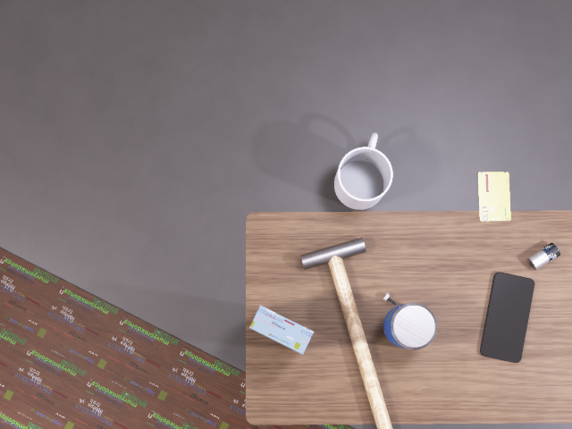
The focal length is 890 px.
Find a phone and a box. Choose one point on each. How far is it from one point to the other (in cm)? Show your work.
Phone: at (507, 317), depth: about 151.7 cm
Box: at (281, 330), depth: about 134.8 cm
Difference across the image: about 38.3 cm
Depth difference = 151.7 - 134.8 = 16.9 cm
Total distance = sqrt(difference across the image^2 + depth difference^2) = sqrt(38.3^2 + 16.9^2) = 41.9 cm
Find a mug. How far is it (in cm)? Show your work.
Pixel: (363, 177)
Edges: (338, 196), (387, 158)
Size in the image = sqrt((387 - 338)^2 + (196 - 158)^2) = 62 px
Real size: about 10.6 cm
Distance from the camera = focal length * real size / size in the image = 890 * 10.6 / 62 = 152.2 cm
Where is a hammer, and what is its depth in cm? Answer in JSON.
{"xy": [352, 319], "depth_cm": 149.8}
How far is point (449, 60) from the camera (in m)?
1.581
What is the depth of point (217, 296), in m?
1.527
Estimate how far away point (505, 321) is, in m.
1.516
